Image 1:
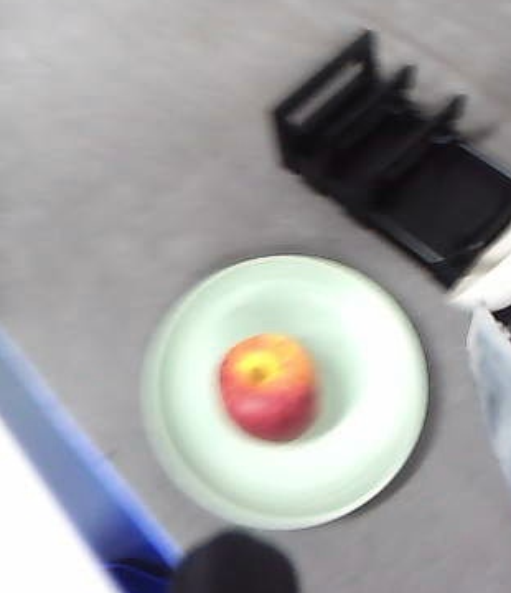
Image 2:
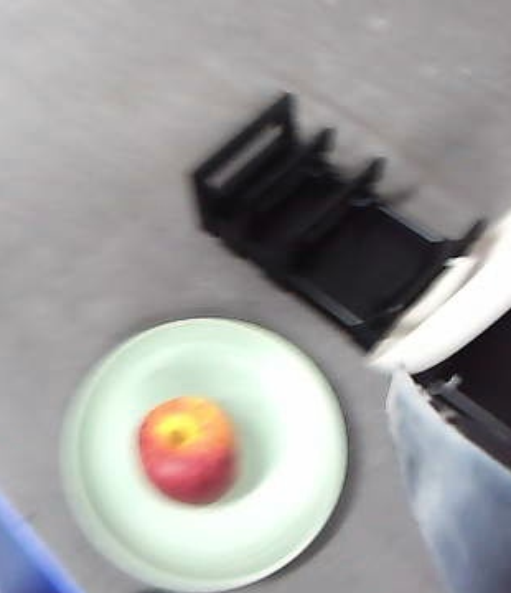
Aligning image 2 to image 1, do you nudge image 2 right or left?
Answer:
right
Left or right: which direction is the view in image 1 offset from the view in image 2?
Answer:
left
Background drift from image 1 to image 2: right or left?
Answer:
left
